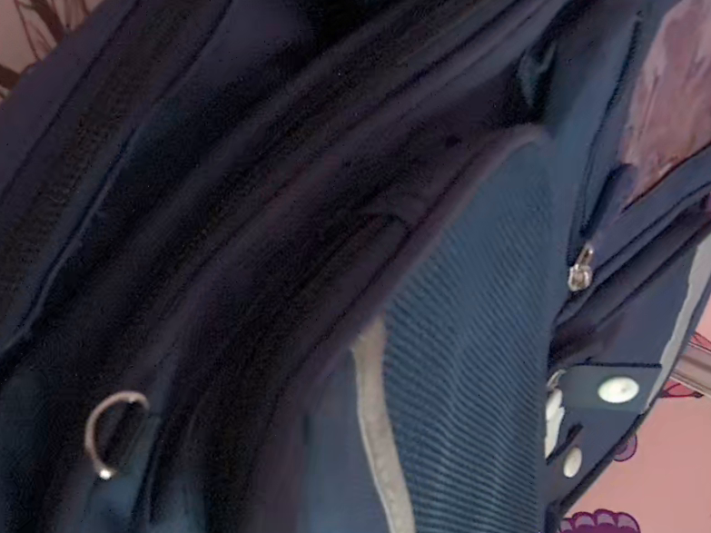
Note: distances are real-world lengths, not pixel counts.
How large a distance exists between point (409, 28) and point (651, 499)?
0.773 m

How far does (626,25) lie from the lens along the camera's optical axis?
0.185m

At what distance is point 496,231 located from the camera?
0.150 m

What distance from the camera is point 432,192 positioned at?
13.4 centimetres

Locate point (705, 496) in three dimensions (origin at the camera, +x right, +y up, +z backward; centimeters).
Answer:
(33.9, -22.6, -79.4)

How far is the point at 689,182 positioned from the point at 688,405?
1.978 feet

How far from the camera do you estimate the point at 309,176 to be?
121mm

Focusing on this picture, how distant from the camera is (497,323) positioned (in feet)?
0.527

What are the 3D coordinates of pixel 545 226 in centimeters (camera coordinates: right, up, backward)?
(4.2, 0.9, -17.1)

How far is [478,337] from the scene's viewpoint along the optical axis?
154 millimetres

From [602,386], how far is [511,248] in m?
0.194

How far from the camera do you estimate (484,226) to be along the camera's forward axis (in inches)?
5.70

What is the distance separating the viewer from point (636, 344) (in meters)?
0.338

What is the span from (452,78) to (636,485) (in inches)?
30.14

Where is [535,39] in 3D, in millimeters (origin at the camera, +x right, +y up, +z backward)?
(38, 50, -167)

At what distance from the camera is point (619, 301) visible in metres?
0.309
